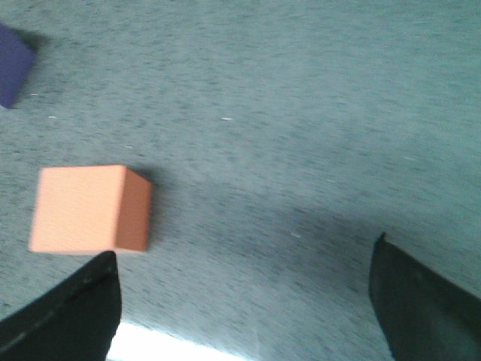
the orange cube measured width (cm): 8.3
depth of the orange cube (cm): 25.5
